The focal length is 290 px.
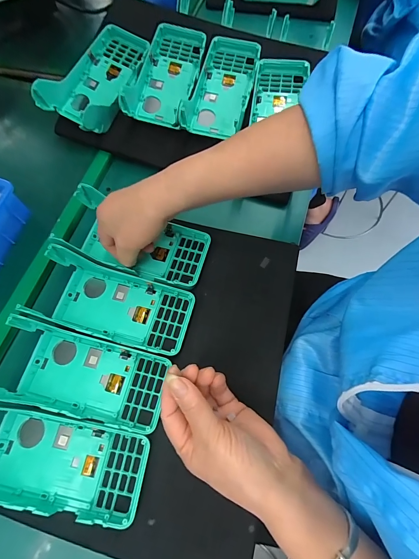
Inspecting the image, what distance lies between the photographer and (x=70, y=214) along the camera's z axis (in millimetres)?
387

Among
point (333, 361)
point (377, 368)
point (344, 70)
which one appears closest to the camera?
point (377, 368)

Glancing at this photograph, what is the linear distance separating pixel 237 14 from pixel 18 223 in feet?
1.883

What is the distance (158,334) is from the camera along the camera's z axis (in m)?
0.330

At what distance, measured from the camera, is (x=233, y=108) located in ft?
1.372

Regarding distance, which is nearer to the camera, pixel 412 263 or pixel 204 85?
pixel 412 263

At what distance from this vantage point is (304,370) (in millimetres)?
319

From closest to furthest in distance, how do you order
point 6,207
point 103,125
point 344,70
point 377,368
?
point 377,368
point 344,70
point 6,207
point 103,125

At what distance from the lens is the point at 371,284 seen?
23.6 centimetres

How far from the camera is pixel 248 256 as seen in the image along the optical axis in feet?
1.192

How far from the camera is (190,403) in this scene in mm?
236

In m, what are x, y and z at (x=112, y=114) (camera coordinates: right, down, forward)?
(-0.136, -0.231, 0.410)

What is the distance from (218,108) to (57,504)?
1.637 ft

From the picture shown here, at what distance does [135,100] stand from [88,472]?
462 mm

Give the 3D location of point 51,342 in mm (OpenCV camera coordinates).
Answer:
(-177, 70, 328)

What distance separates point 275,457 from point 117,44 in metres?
0.565

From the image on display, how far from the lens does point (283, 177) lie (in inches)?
10.45

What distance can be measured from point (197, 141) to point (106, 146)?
0.132 metres

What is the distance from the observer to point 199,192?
26.5 centimetres

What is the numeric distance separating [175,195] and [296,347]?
0.693ft

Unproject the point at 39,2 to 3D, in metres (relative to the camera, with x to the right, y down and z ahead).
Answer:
(-0.325, -0.527, 0.557)

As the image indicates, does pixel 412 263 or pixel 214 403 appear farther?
pixel 214 403

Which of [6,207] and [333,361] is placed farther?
[6,207]
